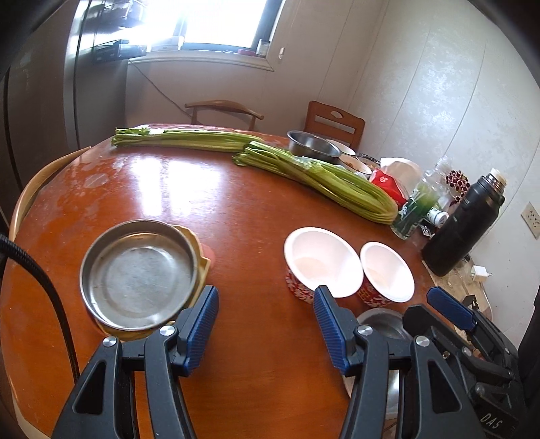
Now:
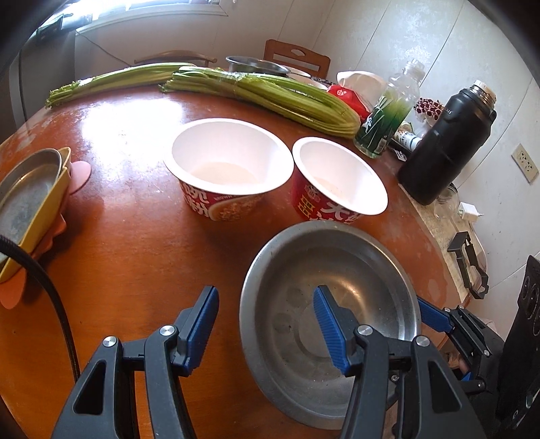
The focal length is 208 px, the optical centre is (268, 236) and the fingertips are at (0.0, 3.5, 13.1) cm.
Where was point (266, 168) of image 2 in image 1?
[339, 267]
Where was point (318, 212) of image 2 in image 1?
[371, 299]
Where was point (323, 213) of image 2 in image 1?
[374, 300]
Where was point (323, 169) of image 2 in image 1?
[373, 263]
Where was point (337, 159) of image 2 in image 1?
[383, 257]
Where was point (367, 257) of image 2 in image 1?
[400, 329]
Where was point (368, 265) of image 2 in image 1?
[398, 333]
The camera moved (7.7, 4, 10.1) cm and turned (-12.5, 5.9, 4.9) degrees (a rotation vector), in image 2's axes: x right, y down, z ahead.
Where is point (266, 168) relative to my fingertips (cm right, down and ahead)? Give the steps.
Same point in image 1: (339, 267)
Lens distortion: too large to triangulate
Estimated depth ~ 19.2 cm
Right of the camera ~ -0.2 cm
Down from the camera ~ -6.5 cm
Offset = (right, down, depth) - fingertips = (-0.2, -6.5, 19.2) - (0.0, 3.5, 13.1) = (-0.2, -10.0, 6.1) cm
Would the fingertips close on that exact spot? no
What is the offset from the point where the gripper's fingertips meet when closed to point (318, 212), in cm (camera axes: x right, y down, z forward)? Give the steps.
Same point in image 1: (371, 299)
Lens distortion: too large to triangulate
Estimated depth ~ 18.6 cm
Right of the camera = (x - centre x) * depth / focal length = (318 - 268) * 18.6 / 208 = 4.5 cm
Down from the camera = (y - centre y) * depth / focal length = (212 - 236) * 18.6 / 208 = -2.1 cm
Offset = (right, down, depth) - fingertips = (4.5, -2.1, 18.6) - (0.0, 3.5, 13.1) = (4.5, -5.6, 5.5) cm
Would the fingertips close on that exact spot? no
